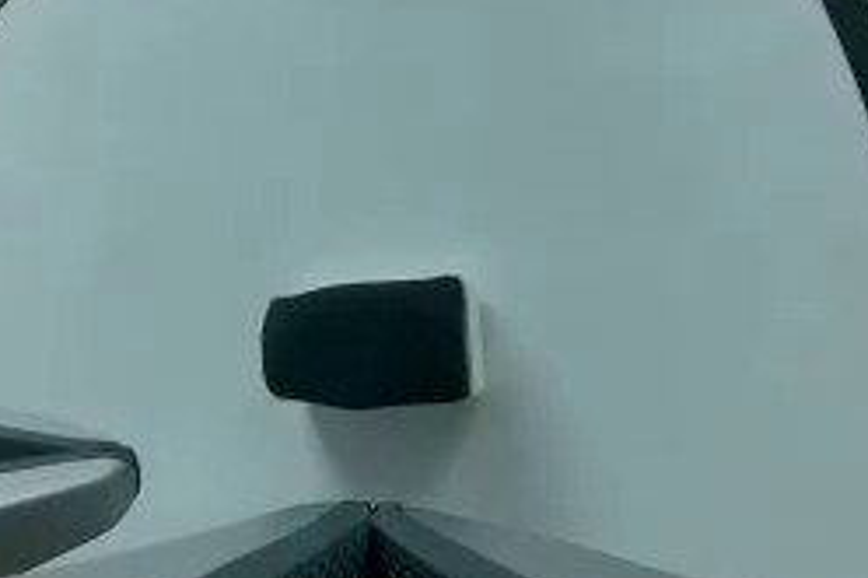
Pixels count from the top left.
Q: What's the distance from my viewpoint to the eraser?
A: Approximately 21.8 cm
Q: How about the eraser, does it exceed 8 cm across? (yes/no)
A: No
